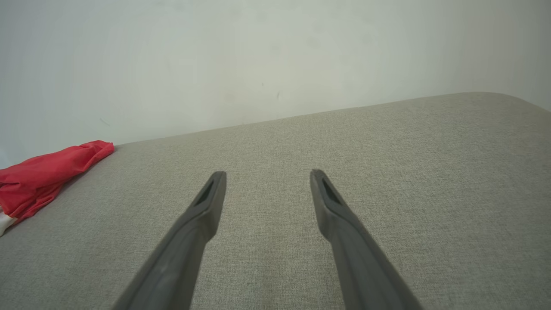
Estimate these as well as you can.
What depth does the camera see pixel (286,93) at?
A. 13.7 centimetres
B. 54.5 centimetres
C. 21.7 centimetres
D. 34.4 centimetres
B
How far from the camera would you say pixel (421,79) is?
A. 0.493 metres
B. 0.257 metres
A
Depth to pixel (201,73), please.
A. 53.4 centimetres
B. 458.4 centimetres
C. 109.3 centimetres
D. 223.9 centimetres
A
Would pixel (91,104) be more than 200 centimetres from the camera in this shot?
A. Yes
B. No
B
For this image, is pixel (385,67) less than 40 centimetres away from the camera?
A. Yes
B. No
B
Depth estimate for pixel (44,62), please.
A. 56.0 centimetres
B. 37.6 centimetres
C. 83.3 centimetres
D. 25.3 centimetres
A
